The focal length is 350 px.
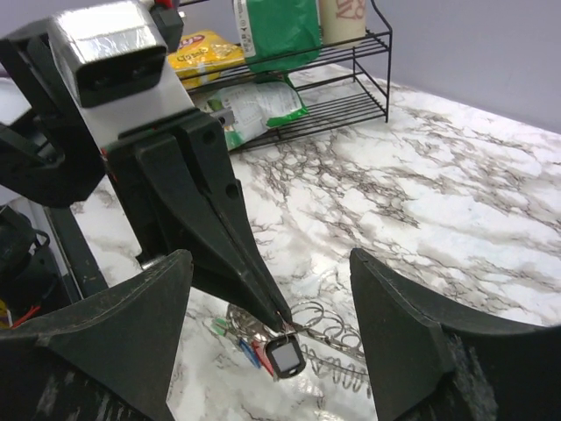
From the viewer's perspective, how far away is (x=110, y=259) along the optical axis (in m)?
0.52

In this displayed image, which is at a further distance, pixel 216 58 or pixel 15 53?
pixel 216 58

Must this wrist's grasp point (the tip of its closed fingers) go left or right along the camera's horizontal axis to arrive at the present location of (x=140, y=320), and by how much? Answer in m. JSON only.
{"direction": "left", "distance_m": 0.034}

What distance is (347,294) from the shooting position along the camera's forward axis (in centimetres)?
42.0

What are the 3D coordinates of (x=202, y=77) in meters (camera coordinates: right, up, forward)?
(-0.130, 0.218, 0.556)

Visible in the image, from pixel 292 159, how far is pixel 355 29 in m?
0.24

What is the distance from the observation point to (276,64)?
0.56 meters

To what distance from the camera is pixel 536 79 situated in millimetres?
565

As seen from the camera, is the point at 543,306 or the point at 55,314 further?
the point at 543,306

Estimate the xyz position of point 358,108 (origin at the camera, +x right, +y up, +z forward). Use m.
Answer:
(0.160, 0.218, 0.720)

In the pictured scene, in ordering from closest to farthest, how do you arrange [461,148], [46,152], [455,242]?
[46,152], [455,242], [461,148]

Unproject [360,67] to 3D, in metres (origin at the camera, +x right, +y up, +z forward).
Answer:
(0.181, 0.336, 0.797)

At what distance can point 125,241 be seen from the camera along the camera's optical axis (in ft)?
1.79

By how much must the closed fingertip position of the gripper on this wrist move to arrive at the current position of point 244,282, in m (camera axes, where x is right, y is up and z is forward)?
(-0.015, -0.019, 0.038)

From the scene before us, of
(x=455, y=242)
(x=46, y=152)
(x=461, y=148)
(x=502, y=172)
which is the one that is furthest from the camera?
(x=461, y=148)

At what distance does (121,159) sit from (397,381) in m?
0.16

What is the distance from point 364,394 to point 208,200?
0.27 meters

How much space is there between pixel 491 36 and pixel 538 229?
13.83 inches

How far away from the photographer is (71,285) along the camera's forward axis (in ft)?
1.64

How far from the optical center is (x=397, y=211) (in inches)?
19.79

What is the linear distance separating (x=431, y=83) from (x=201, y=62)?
1.557 feet

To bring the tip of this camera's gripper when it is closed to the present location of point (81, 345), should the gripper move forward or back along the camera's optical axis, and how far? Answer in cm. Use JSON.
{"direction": "back", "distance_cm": 8.1}

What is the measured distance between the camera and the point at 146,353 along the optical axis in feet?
0.32

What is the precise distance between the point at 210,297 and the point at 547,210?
0.47 metres

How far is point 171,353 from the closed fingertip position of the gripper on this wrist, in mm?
53

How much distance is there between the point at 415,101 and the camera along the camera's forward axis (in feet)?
2.34

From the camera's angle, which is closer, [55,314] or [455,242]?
[55,314]
